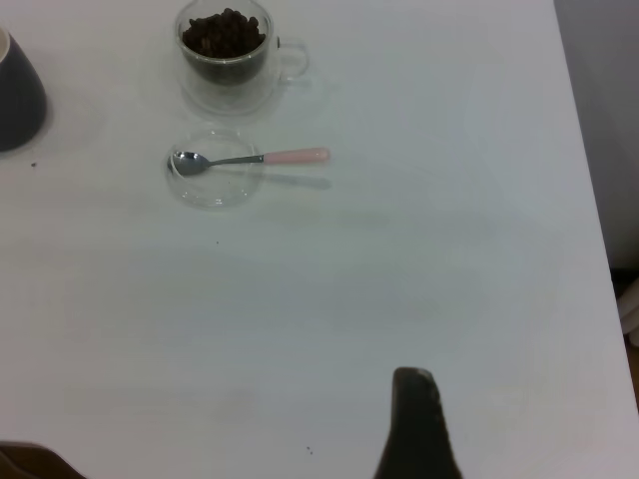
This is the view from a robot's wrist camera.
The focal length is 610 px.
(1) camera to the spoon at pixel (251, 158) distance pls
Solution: 55.4 cm
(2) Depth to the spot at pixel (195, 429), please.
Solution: 43.8 cm
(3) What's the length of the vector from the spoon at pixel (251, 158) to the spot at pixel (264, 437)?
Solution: 24.8 cm
